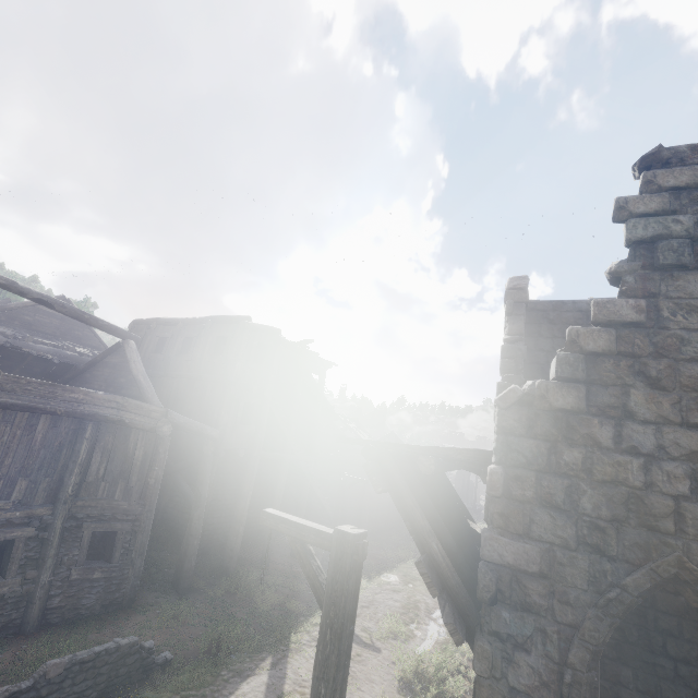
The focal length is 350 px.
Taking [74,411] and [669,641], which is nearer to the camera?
[669,641]

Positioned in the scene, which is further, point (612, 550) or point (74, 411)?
point (74, 411)

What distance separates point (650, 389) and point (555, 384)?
41.3 inches

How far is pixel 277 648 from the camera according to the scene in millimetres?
9922

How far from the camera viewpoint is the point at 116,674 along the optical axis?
7.47 m

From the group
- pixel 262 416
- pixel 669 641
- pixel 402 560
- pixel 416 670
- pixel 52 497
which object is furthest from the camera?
pixel 402 560

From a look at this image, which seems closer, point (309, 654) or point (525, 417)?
point (525, 417)

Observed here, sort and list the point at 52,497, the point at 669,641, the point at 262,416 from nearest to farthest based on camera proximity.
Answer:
1. the point at 669,641
2. the point at 52,497
3. the point at 262,416

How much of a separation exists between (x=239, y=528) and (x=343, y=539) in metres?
13.1

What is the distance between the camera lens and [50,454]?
360 inches

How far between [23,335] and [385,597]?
82.9ft

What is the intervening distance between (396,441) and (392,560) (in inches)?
771

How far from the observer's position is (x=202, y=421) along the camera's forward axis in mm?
14797

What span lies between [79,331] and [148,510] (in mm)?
20930

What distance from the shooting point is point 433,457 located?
539 centimetres

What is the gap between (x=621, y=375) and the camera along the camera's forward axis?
458cm

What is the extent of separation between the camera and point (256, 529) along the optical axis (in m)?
19.1

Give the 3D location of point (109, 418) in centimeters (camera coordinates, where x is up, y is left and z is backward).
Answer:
(-204, 706, -1029)

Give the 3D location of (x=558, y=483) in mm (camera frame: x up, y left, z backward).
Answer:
(-1737, -2707, -4500)

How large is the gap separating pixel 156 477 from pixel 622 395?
492 inches

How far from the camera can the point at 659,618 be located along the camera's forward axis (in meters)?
7.67

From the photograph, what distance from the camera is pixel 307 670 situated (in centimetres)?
930

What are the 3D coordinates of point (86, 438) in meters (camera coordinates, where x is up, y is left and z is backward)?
(-2.51, 7.31, -9.73)
